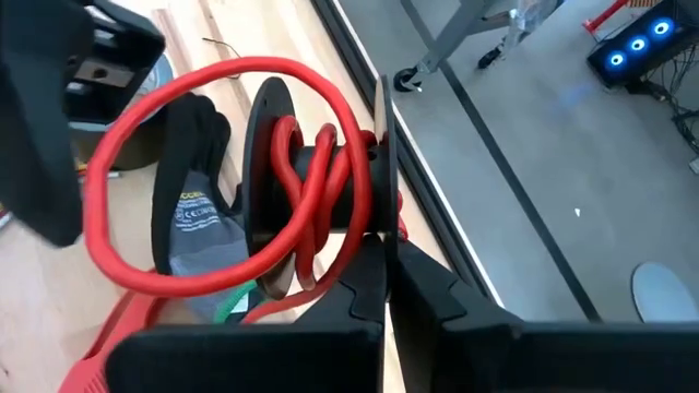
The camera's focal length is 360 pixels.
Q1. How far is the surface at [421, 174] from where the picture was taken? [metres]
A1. 0.430 m

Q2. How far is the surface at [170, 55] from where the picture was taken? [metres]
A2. 0.397 m

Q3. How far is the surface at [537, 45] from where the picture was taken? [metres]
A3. 2.126 m

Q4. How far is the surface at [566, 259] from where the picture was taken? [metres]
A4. 1.570 m

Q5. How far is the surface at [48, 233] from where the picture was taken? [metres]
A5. 0.097 m

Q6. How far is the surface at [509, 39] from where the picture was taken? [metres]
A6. 1.430 m

